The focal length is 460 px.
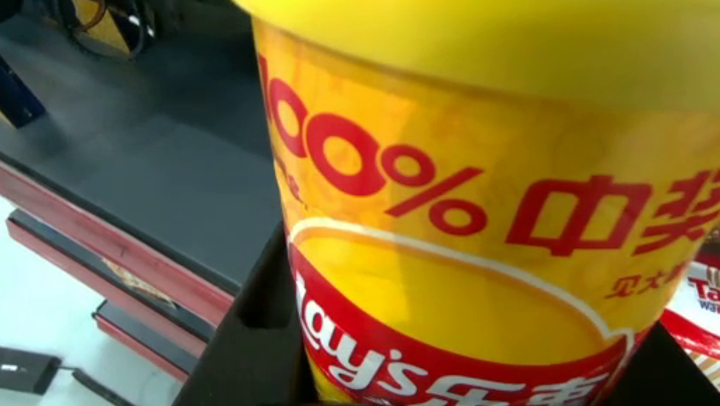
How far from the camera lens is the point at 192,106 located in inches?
21.52

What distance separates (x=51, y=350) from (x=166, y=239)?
132.0 centimetres

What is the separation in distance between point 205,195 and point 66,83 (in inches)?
10.97

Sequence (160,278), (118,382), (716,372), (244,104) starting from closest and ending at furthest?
(716,372) < (160,278) < (244,104) < (118,382)

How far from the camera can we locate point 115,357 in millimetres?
1396

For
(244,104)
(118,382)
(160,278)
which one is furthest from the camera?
(118,382)

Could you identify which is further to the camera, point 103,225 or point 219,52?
point 219,52

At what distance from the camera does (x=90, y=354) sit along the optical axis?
1.41 meters

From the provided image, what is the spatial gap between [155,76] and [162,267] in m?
0.28

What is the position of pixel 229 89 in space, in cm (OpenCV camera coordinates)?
(-15.5, -13.7, 56.1)

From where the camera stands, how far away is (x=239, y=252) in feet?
1.35

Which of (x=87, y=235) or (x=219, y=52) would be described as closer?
(x=87, y=235)

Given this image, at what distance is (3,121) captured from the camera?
0.54 metres

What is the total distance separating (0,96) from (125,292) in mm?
499

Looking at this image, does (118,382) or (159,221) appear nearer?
(159,221)

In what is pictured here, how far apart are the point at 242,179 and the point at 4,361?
1.43m

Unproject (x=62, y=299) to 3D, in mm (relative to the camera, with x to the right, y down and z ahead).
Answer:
(-942, 308, 1516)

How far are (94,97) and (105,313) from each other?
3.242 ft

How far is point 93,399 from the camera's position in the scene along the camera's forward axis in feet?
4.40

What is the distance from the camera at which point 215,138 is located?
1.670 feet

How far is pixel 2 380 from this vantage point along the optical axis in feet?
4.60

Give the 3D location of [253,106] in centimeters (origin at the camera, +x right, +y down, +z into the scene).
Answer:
(-12.2, -11.2, 54.0)

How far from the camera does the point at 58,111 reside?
548 millimetres
